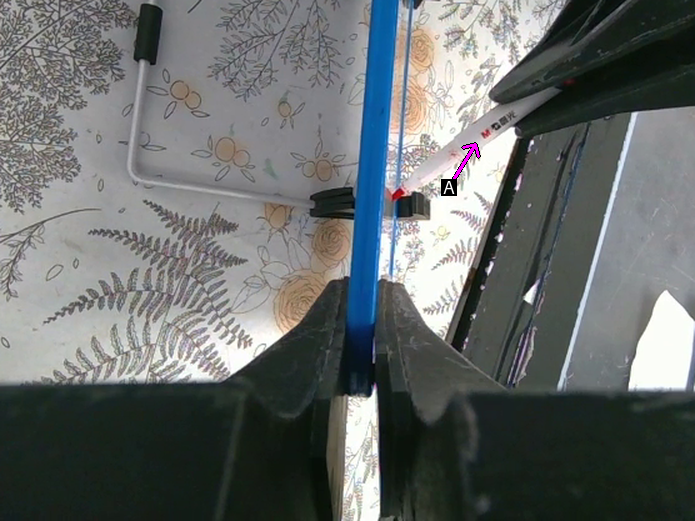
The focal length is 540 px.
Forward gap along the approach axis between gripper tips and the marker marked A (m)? About 0.080 meters
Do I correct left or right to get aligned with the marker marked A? Right
